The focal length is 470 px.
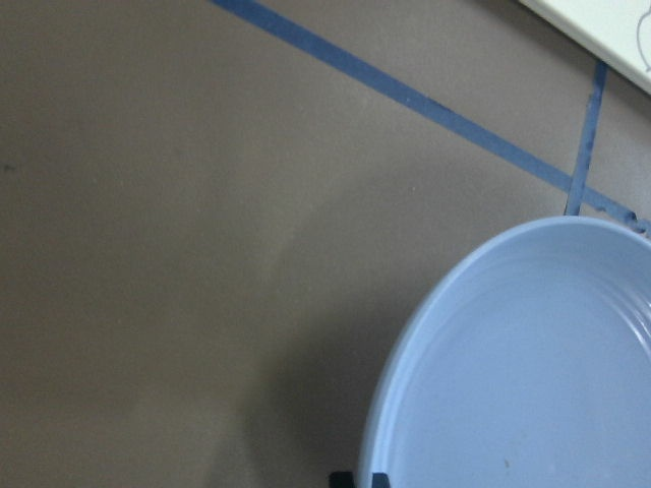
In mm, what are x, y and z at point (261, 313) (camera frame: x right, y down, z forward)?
(-25, 26, 185)

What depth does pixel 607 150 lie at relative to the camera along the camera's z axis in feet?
0.88

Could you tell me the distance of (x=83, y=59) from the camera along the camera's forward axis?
0.16 metres

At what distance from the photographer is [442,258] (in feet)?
0.72

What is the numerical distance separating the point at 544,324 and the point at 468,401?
4.9cm

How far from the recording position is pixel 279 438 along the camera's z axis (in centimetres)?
18.5

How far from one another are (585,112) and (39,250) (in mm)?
271

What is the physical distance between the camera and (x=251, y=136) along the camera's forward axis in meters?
0.19

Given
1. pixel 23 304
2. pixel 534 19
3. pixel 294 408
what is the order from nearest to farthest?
1. pixel 23 304
2. pixel 294 408
3. pixel 534 19

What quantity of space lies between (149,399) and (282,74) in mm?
134

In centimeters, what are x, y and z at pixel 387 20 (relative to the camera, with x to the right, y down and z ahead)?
(2.7, -10.2, 21.3)

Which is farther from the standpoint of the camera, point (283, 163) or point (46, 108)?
point (283, 163)

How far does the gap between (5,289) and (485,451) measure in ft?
0.61

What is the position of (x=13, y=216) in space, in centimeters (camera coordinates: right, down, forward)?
(-10.2, -1.0, 15.4)

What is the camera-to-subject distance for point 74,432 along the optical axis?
6.22 inches

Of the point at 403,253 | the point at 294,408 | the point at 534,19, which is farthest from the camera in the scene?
the point at 534,19

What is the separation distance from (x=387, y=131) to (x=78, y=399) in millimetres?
159

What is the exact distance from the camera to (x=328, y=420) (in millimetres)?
193

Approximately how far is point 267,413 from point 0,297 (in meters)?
0.10

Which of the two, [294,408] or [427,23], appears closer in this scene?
[294,408]

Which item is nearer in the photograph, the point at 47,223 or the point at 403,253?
the point at 47,223

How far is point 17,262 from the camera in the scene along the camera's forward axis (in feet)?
0.50

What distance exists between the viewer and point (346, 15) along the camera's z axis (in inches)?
8.06
